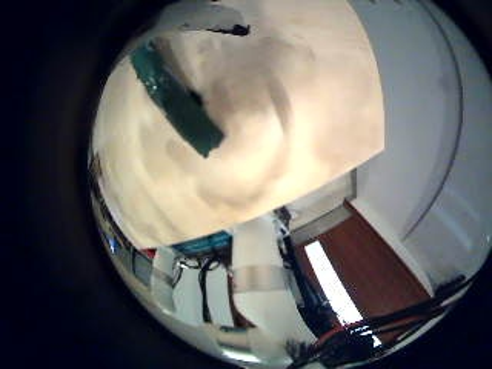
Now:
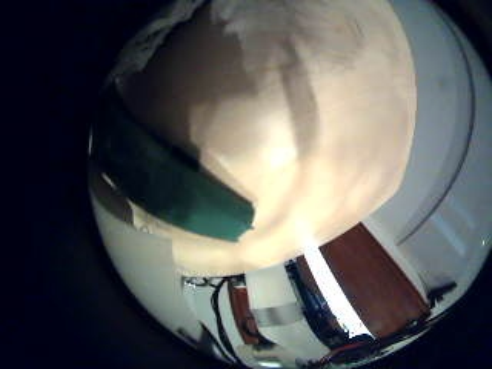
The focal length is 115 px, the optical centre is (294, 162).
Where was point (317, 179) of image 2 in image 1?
[285, 100]
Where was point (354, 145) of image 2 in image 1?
[309, 81]
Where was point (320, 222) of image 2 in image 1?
[296, 151]
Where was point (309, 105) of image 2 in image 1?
[275, 57]
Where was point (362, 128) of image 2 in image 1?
[313, 70]
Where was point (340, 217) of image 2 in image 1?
[317, 153]
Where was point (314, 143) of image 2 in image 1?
[280, 76]
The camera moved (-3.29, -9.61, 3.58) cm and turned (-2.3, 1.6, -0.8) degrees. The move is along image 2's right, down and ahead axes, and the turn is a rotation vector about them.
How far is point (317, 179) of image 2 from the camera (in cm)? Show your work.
In image 1: (285, 100)
Lens distortion: small
Corrected for the turn = (285, 100) rotated by (2.3, -1.6, 0.8) degrees = (282, 94)
Disparity in y = 94 − 179 = -85 px
Pixels from centre = 94 − 162 = -68 px
Depth = (focal length × move down − pixels from centre × move ahead) / disparity = (115 × (-9.61) − (-68) × 3.58) / (-85) = (-1105.15 − (-243.44)) / (-85) = -861.71 / (-85) = 10.1 cm
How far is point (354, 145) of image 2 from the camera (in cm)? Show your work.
In image 1: (309, 81)
Lens distortion: too large to triangulate
Estimated depth ≈ 9.1 cm
